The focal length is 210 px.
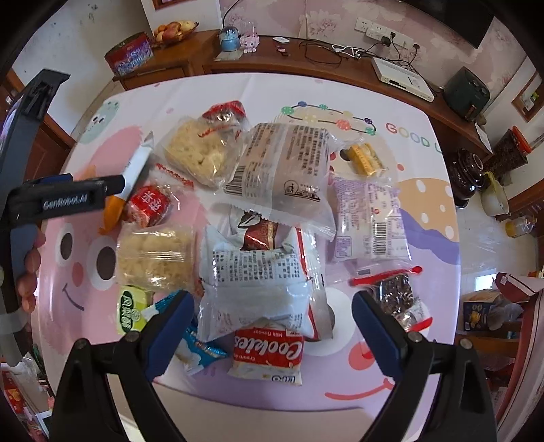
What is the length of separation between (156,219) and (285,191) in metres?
0.129

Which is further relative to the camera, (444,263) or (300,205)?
(444,263)

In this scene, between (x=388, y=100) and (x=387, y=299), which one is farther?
(x=388, y=100)

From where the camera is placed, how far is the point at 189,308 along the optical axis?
4.13 inches

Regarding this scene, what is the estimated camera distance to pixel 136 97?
266mm

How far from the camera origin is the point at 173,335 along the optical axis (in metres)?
0.084

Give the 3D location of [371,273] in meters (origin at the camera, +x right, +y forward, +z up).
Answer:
(0.096, 0.182, -0.038)

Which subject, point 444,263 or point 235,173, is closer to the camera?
point 235,173

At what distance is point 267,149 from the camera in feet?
0.553

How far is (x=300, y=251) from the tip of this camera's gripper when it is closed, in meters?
0.035

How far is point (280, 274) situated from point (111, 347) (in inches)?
4.00

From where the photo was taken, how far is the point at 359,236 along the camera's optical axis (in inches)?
6.53

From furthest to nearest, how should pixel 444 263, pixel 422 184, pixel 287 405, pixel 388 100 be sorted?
pixel 388 100 > pixel 422 184 > pixel 444 263 > pixel 287 405

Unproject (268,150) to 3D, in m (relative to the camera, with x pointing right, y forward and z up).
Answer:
(-0.004, 0.168, 0.072)

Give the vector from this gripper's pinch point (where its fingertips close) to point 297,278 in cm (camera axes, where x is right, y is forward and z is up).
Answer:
(1.5, 0.2, 0.8)

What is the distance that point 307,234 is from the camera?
0.532 feet

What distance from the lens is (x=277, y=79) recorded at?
0.261m

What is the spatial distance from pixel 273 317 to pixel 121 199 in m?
0.194

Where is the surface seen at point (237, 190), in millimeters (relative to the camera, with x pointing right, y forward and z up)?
(-29, 170, 37)

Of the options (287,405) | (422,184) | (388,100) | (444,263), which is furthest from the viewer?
(388,100)

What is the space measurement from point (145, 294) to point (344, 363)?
204 millimetres

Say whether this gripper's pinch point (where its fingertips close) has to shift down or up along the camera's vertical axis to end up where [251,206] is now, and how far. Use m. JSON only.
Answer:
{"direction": "up", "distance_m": 0.060}

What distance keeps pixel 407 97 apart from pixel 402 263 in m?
1.003

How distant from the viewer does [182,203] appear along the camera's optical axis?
208 mm

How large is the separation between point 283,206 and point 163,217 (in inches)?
5.26

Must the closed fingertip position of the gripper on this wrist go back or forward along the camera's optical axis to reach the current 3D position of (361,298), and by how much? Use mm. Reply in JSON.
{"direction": "back", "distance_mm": 28}

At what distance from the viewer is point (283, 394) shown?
0.523ft
